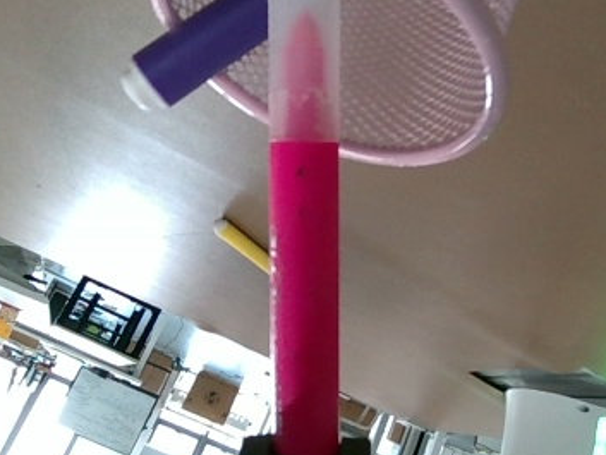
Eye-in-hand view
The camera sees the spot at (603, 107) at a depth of 275 mm.
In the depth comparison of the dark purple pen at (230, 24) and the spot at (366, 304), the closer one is the dark purple pen at (230, 24).
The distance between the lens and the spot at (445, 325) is 637 mm.
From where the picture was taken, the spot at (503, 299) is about 517 mm away.
